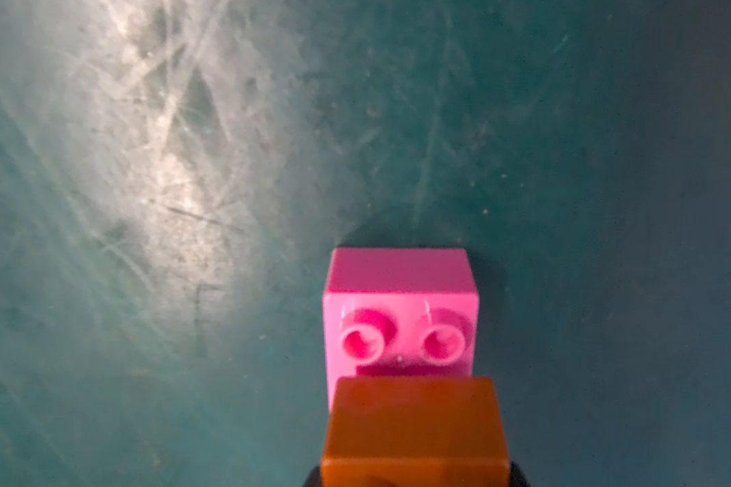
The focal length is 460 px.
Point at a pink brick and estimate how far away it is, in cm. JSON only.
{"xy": [398, 294], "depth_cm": 9.1}
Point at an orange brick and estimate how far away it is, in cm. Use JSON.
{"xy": [416, 457], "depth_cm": 7.6}
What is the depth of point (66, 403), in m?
0.125
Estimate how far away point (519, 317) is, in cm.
11.8
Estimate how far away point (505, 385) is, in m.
0.127
